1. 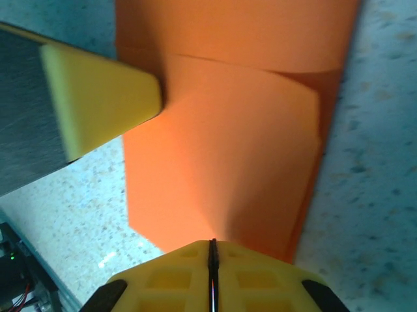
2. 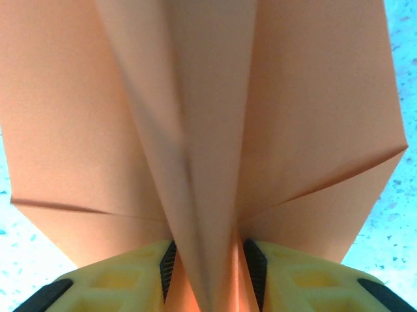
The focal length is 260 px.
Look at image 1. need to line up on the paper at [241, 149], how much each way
right: 0.9 cm, then up: 3.7 cm
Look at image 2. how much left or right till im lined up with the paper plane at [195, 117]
left: 0.5 cm
